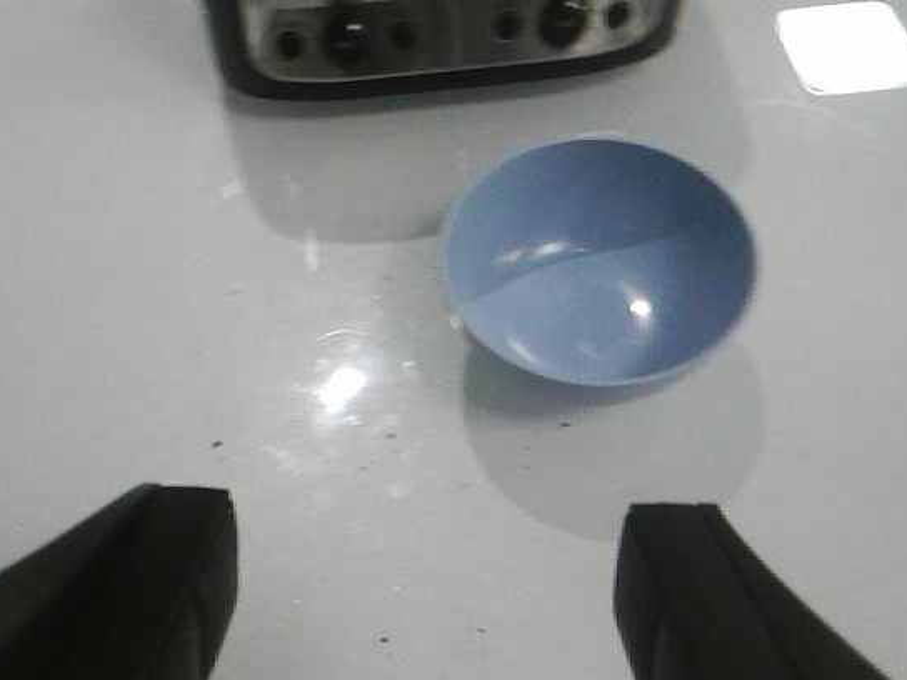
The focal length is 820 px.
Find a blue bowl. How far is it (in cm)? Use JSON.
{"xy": [599, 259], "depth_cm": 40.8}
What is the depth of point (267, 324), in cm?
40.8
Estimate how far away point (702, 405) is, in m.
0.374
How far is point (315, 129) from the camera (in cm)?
48.1
